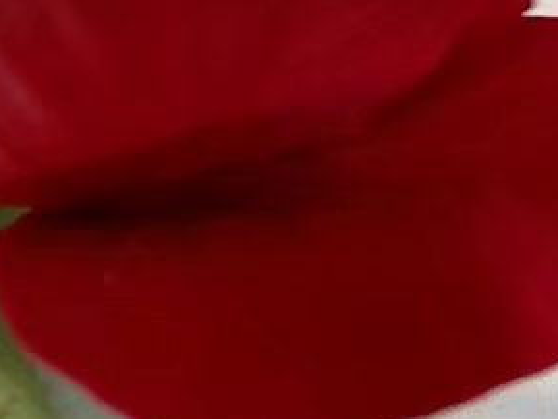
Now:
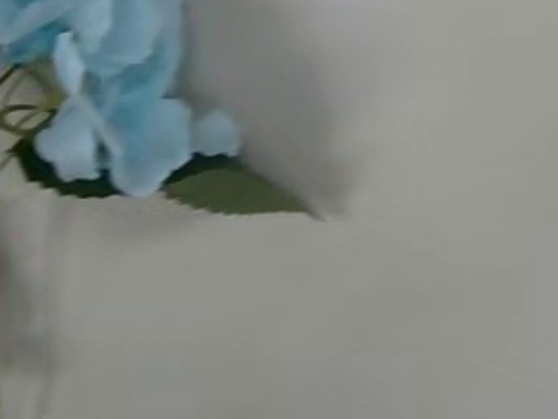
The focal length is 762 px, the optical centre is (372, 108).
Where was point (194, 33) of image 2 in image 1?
out of view
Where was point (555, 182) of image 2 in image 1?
out of view
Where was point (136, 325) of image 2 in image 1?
out of view
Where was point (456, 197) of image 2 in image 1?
out of view
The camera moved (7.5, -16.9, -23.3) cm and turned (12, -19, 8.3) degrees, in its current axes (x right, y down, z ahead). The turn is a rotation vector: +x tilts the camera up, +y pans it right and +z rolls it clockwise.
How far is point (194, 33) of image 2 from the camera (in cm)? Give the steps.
Match in image 1: out of view, so can't triangulate
Estimated depth: about 27.6 cm
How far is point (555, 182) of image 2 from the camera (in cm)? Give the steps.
Match in image 1: out of view, so can't triangulate
Estimated depth: about 25.4 cm
